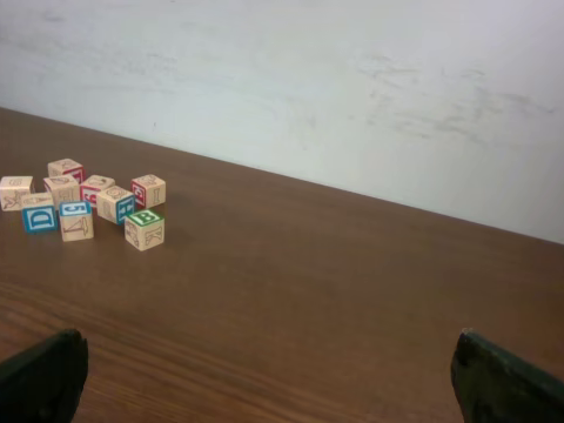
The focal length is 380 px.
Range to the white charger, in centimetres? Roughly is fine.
white charger not visible

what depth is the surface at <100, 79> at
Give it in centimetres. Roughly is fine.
about 64 cm

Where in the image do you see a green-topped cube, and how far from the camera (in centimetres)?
<143, 229>, 39 cm

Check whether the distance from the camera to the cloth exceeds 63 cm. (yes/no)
can't see any cloth

